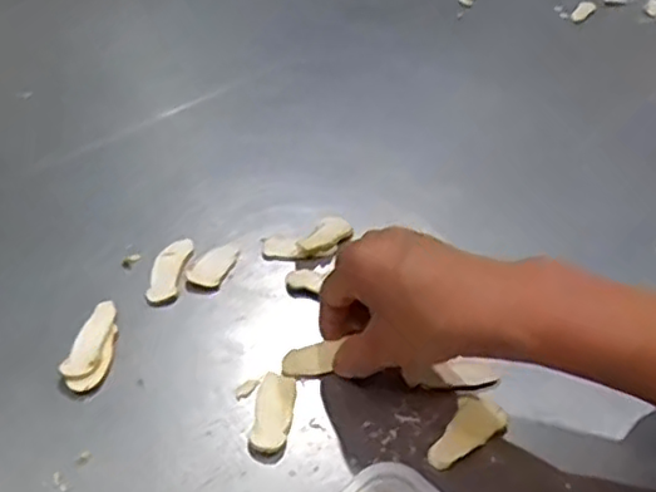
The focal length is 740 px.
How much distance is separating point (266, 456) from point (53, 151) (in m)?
0.323

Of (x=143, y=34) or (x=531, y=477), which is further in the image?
(x=143, y=34)

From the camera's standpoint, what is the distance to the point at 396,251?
372mm

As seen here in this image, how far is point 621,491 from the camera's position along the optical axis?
0.377 metres

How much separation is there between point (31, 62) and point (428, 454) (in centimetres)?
49.7

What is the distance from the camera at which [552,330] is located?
1.075ft

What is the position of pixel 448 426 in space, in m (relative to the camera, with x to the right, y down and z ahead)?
(0.065, 0.097, 0.400)

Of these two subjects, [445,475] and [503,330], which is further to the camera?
[445,475]

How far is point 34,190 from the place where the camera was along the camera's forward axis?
546mm

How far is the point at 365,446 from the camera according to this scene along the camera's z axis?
1.304 feet

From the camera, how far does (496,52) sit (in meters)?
0.745

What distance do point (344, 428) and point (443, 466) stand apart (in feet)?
0.186

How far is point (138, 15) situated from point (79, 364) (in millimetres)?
431

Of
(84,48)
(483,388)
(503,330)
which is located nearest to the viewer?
(503,330)

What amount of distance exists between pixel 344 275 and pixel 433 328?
0.058 m

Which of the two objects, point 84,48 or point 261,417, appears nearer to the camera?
point 261,417

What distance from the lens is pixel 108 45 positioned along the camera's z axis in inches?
27.13

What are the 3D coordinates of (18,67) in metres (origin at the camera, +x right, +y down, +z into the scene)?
(-0.273, -0.157, 0.658)

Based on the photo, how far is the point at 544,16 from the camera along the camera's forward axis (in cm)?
75.3

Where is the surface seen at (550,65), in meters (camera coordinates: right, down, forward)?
(0.221, -0.179, 0.740)

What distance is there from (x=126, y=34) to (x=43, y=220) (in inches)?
10.07

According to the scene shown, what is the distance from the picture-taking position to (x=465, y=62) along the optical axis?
742mm

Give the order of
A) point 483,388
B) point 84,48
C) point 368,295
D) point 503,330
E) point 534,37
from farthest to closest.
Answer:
point 534,37
point 84,48
point 483,388
point 368,295
point 503,330
